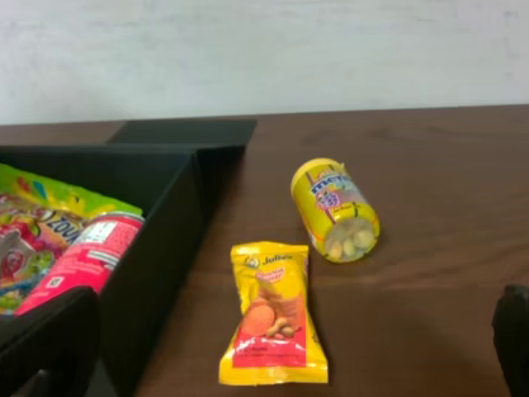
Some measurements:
How wide must the gripper open to fit around the yellow canister? 5.1 cm
The yellow peanut-butter packet or the yellow canister, farther from camera? the yellow canister
Measure the straight-line distance from the yellow peanut-butter packet @ (274, 354) to the yellow canister @ (339, 217). 10.8 cm
